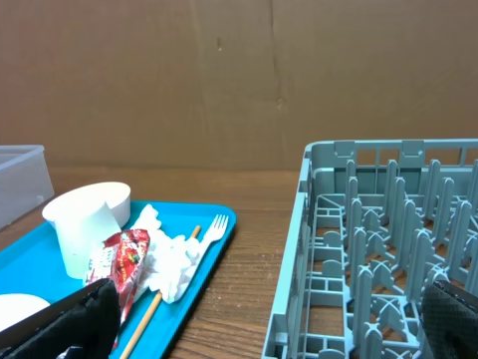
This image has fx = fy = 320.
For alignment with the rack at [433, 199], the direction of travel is right.
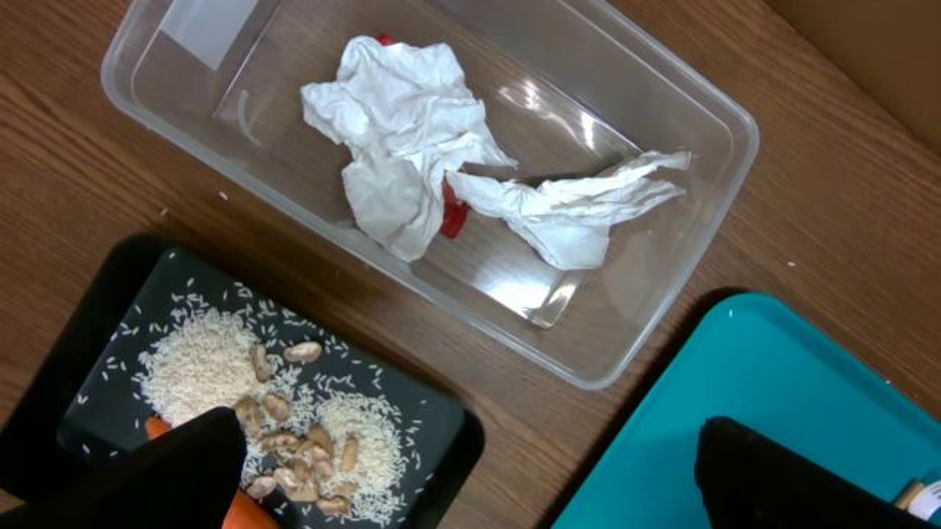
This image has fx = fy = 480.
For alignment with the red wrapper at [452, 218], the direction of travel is left.
